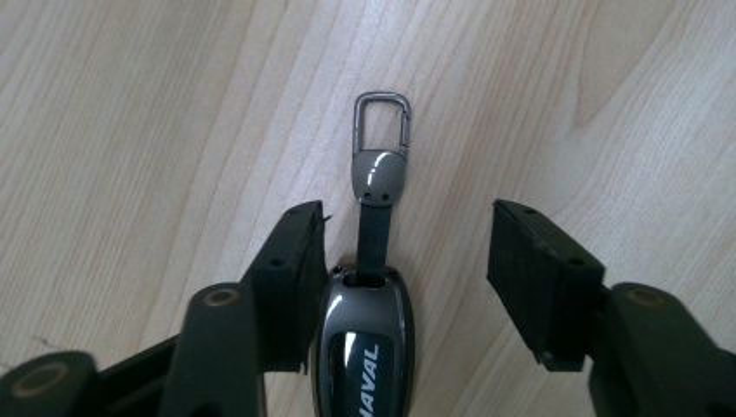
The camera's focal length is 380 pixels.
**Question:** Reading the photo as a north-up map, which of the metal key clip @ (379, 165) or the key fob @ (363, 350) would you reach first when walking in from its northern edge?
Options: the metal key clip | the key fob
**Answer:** the metal key clip

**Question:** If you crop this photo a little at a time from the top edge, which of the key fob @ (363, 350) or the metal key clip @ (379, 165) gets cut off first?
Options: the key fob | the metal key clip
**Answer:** the metal key clip

